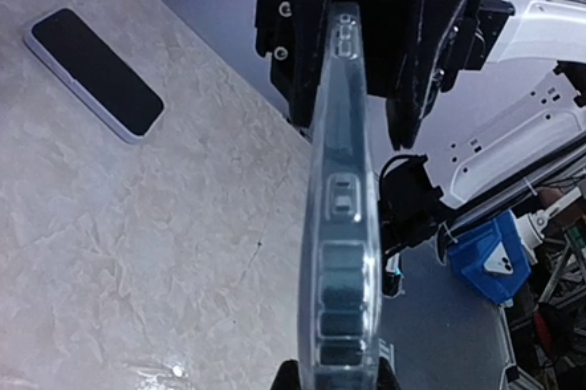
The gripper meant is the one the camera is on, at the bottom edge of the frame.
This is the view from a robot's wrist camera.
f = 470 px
In the end effector frame, what up/down move lines me up with the phone located at (61,39)? I need it in cm.
Answer: up: 0.9 centimetres
Moving forward 80 centimetres along where it's aimed, does the hand stay short of the phone located at (61,39)?
[A] No
[B] Yes
Answer: [A] No
Does the phone located at (61,39) appear on the left or right relative to the tool tip?
[A] right
[B] left
Answer: [B] left
